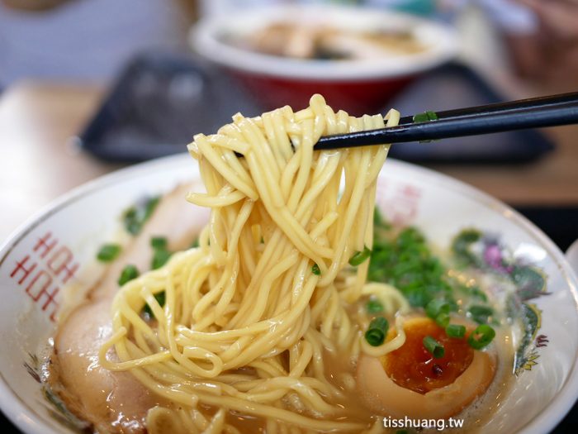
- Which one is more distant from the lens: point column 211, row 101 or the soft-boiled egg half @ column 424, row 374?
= point column 211, row 101
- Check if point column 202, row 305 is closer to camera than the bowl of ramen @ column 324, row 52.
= Yes.
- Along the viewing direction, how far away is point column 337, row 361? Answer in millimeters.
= 307
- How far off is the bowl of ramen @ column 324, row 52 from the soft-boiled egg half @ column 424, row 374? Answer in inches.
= 11.0
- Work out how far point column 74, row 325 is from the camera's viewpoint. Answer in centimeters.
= 30.7
